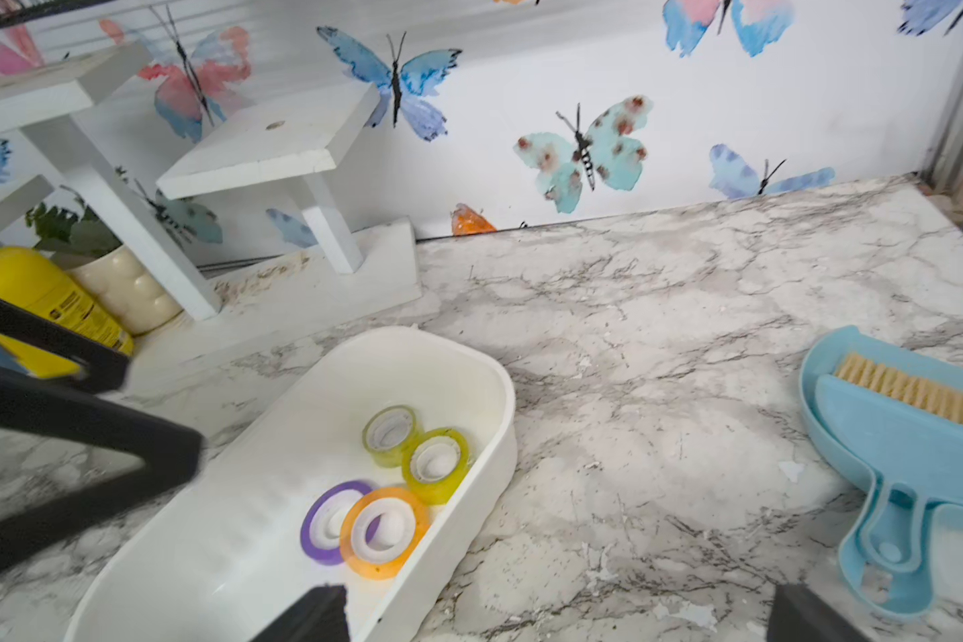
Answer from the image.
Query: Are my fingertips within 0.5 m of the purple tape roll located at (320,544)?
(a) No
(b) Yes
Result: b
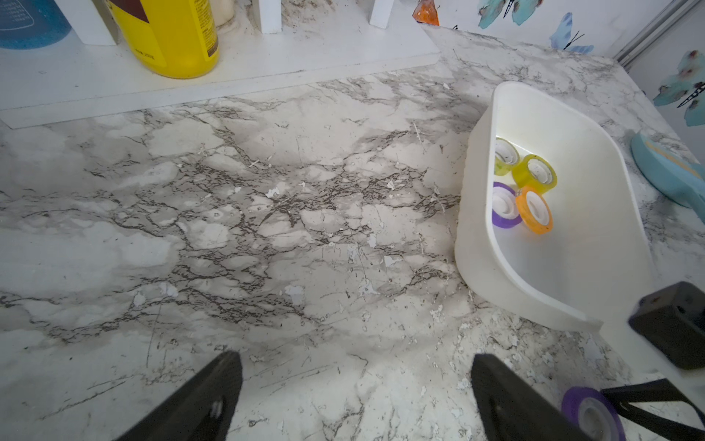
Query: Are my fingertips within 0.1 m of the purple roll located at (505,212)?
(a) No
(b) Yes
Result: a
